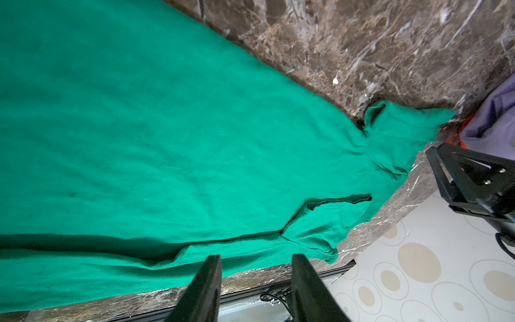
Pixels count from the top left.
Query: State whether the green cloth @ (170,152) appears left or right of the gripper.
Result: Easy: left.
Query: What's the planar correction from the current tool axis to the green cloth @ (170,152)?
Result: Move the gripper 2.9 in to the left and 1.0 in up.
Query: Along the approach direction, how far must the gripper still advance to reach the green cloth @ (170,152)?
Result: 3.1 in from the fingertips.
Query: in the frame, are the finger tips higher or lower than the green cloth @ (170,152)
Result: In the frame, the finger tips appear lower than the green cloth @ (170,152).
